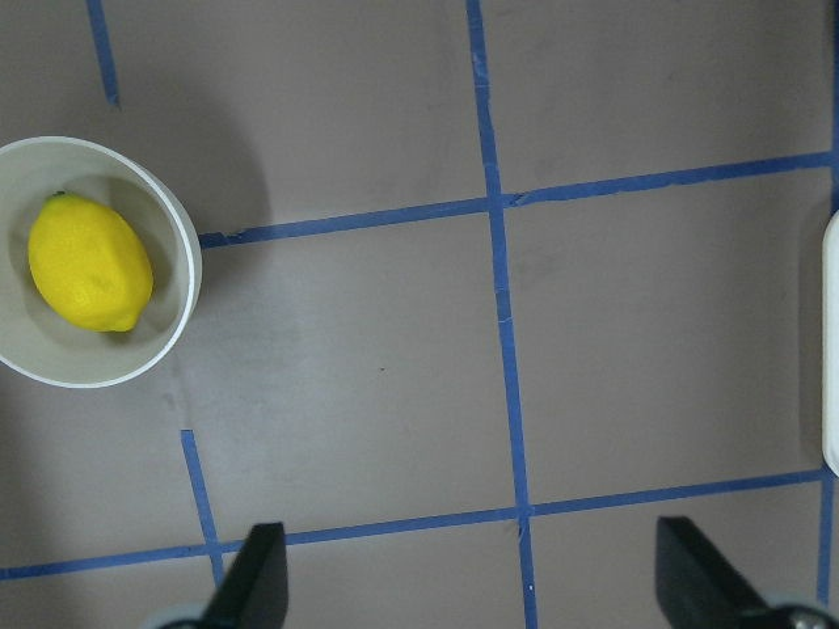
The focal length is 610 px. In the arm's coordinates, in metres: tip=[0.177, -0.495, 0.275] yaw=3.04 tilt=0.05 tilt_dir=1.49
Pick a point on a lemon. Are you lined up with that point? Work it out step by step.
Lemon: pixel (91, 262)
Where the gripper would land: (438, 330)
Gap right in the picture ≈ -0.212 m
Gap up in the picture ≈ 0.060 m
Picture right, in the arm's axes = (cos(yaw), sin(yaw)) = (cos(3.04), sin(3.04)) = (-0.995, 0.101)
Picture up, in the arm's axes = (-sin(yaw), cos(yaw)) = (-0.101, -0.995)
Move = gap right · picture right + gap up · picture up = -0.212 · (-0.995, 0.101) + 0.060 · (-0.101, -0.995) = (0.205, -0.081) m
Target = tip + move = (0.177, -0.495) + (0.205, -0.081) = (0.382, -0.576) m
Length of the move = √(0.205² + (-0.081)²) = 0.220 m
Lined up (within 0.02 m)? 0.220 ≥ 0.02, so no
